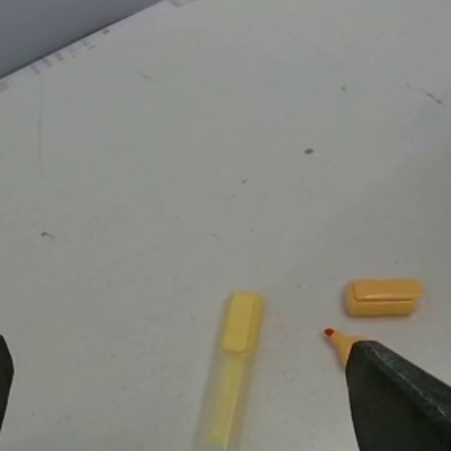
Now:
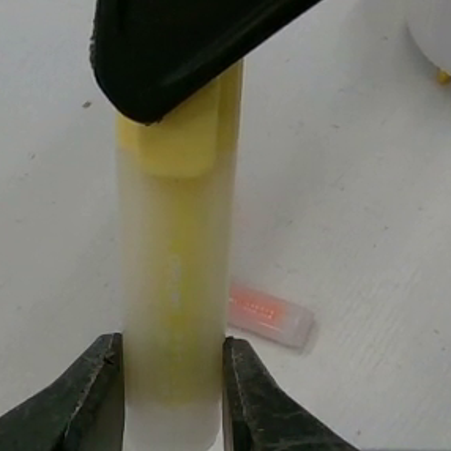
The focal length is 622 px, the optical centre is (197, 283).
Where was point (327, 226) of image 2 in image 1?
out of view
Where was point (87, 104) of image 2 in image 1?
[309, 151]
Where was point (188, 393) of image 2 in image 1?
moved
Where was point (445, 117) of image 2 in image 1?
out of view
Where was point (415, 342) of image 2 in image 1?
out of view
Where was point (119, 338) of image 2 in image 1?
on the gripper
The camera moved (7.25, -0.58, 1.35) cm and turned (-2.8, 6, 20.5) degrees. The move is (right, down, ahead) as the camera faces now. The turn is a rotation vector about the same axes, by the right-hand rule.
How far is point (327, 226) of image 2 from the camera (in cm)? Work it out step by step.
Same point in image 1: out of view, so can't triangulate
Depth by eye ≈ 37.7 cm
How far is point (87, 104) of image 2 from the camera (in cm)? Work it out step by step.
Same point in image 1: (309, 151)
Lens distortion: small
Corrected for the turn = (309, 151) rotated by (2.8, -6, -20.5) degrees = (186, 101)
Disparity in x = 186 - 87 = 99 px
Pixels from centre = 186 - 197 = -11 px
Depth = (focal length × move right - pixels from centre × move ahead) / disparity = (622 × 7.25 - (-11) × 1.35) / 99 = (4509.5 - (-14.85)) / 99 = 4524.35 / 99 = 45.7 cm
